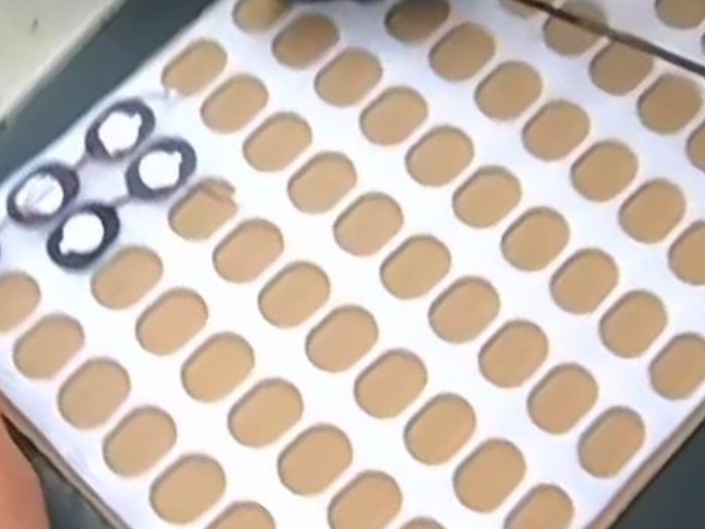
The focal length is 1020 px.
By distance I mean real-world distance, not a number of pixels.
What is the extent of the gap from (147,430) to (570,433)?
14.7 cm

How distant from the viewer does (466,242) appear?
385mm

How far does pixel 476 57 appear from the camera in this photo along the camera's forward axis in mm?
414

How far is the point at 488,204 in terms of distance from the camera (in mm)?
395

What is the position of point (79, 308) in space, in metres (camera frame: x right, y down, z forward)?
(-0.097, 0.016, 0.354)

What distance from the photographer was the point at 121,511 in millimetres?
329

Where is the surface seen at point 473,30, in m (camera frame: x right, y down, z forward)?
(0.045, -0.089, 0.414)

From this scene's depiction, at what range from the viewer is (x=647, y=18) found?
424 millimetres

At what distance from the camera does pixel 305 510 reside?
341 millimetres

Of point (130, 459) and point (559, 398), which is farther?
point (559, 398)

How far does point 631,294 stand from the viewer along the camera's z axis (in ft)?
1.278

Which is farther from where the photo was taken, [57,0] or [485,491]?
[57,0]

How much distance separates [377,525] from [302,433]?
40 millimetres

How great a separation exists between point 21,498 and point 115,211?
0.123 m

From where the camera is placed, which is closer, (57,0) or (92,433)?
(92,433)

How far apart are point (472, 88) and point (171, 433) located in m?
0.175

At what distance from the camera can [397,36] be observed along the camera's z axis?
41.1 cm

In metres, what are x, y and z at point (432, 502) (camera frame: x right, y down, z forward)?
(0.026, 0.082, 0.350)

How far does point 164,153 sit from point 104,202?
0.096 ft

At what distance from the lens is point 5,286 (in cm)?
35.2

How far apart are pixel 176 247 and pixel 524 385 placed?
0.437 feet
